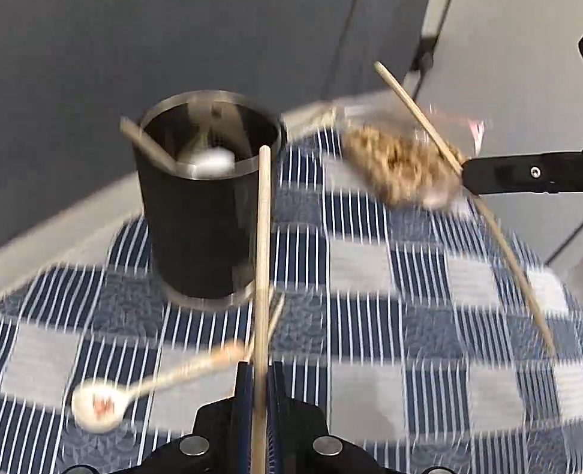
Query: ok so the black cup at (205, 204) and the checked cloth at (408, 348), which one is further away from the camera in this shot
Reply in plain English.
Result: The checked cloth is further.
Query: ok so the spot at (125, 217) and the spoon at (138, 390), which one is further away from the camera in this shot
Reply in plain English.
Result: The spot at (125, 217) is further.
Query: ok so the spot at (424, 255) and the spot at (35, 4), which one is further away from the camera in this shot
Reply in plain English.
Result: The spot at (424, 255) is further.
